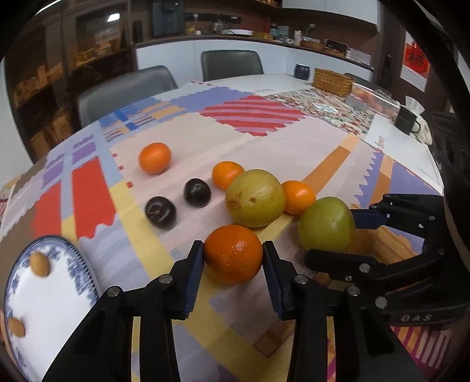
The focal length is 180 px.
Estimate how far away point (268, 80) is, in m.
0.622
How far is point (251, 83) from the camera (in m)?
0.558
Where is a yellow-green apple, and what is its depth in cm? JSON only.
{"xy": [255, 198], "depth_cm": 12.7}
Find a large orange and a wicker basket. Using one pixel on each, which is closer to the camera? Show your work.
Large orange: pixel (233, 254), depth ≈ 10.2 cm
Wicker basket: pixel (332, 82), depth ≈ 55.7 cm
Compare the depths: 10.2 < 55.7
Closer: large orange
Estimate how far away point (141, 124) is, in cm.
31.8
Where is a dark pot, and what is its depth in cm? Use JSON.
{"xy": [302, 71], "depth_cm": 71.9}
